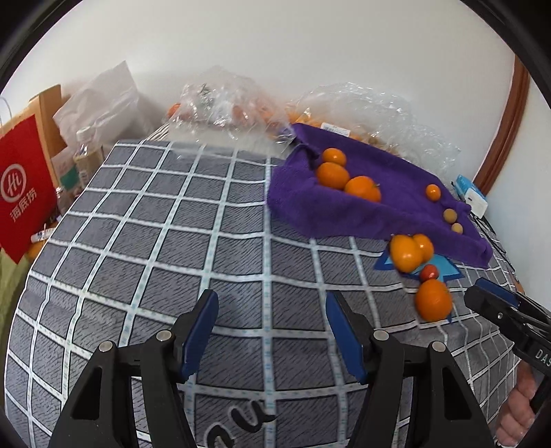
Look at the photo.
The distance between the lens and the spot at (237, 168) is 9.1 in.
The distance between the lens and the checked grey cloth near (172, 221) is 6.4 in.
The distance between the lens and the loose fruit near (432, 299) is 5.2 in.
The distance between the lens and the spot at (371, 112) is 14.6 in.
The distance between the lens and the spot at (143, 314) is 4.1 in.
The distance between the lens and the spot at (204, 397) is 3.3 in.
